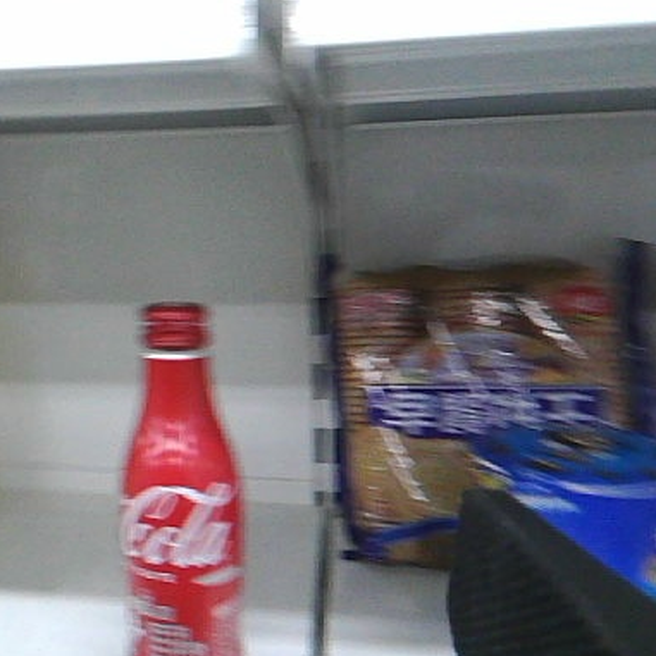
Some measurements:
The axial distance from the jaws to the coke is one hundred ninety-nine millimetres.
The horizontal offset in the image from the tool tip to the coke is ten millimetres left.
